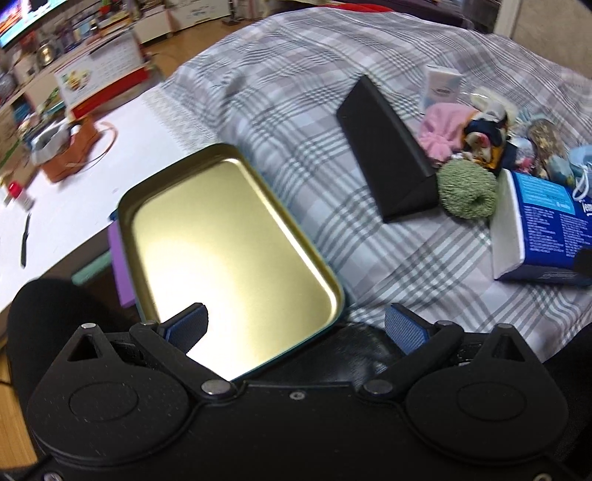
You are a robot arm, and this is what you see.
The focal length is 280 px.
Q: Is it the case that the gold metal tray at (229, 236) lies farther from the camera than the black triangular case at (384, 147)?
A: yes
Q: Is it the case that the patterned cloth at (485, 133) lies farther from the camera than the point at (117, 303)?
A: no
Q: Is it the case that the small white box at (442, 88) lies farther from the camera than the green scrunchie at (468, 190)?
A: yes
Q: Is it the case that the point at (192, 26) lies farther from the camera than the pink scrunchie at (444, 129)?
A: yes
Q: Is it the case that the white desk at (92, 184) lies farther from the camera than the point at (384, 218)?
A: yes
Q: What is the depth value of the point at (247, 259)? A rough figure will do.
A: Roughly 32 cm from the viewpoint.
